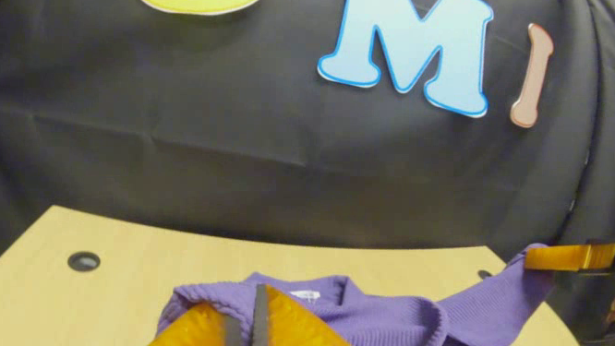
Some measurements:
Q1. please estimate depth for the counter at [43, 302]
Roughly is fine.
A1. Looking through the camera, the counter at [43, 302] is about 26 cm away.

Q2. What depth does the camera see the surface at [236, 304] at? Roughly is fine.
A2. The depth of the surface at [236, 304] is 11 cm.

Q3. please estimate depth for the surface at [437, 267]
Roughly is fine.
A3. The camera is separated from the surface at [437, 267] by 67 cm.

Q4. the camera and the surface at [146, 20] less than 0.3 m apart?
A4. No

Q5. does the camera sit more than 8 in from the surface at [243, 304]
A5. No

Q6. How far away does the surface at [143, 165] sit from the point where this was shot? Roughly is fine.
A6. The surface at [143, 165] has a depth from the camera of 57 cm.

